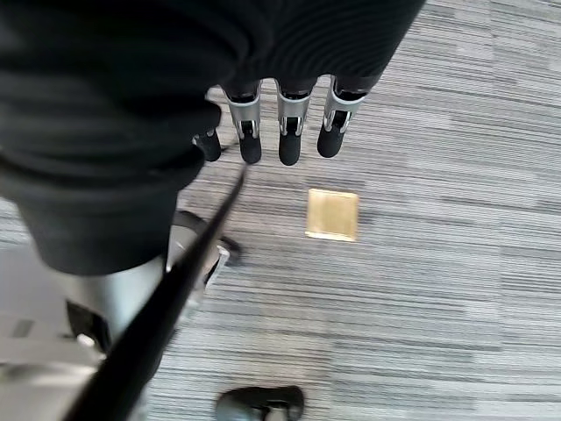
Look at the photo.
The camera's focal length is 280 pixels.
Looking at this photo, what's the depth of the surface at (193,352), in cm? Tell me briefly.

From the lens, the surface at (193,352) is about 53.0 cm away.

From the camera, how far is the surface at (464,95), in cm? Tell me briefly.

Along the camera's viewing axis, the surface at (464,95) is 65.4 cm out.

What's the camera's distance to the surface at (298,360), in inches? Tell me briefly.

Measured from the camera, the surface at (298,360) is 21.6 in away.

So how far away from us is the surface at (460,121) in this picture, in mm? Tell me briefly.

From the lens, the surface at (460,121) is about 645 mm away.

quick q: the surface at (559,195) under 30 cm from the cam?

no

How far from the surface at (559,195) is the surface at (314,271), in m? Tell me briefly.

Between the surface at (314,271) and the surface at (559,195), the distance is 0.607 m.

